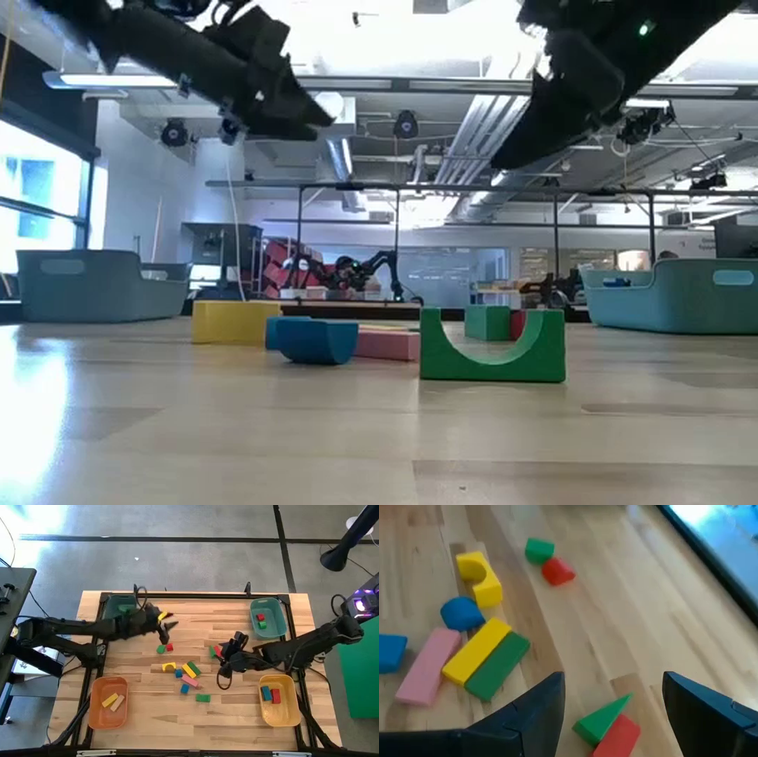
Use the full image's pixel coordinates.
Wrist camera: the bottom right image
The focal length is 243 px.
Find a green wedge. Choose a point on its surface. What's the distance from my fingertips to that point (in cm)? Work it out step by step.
Where the fingertips would meet: pixel (617, 680), depth ~ 10.9 cm
Green wedge: pixel (603, 717), depth ~ 22.0 cm
Forward = object depth - fingertip depth = 22.0 - 10.9 = 11.1 cm
Right of the fingertips ~ -0.2 cm
Down from the fingertips ~ 5.3 cm
Total distance = sqrt(forward**2 + right**2 + down**2) = sqrt(11.1**2 + (-0.2)**2 + 5.3**2) = 12.3 cm
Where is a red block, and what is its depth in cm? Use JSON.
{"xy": [616, 739], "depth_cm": 22.3}
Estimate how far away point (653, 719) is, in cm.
26.3
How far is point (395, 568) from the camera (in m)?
0.283
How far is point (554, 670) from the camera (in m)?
0.265
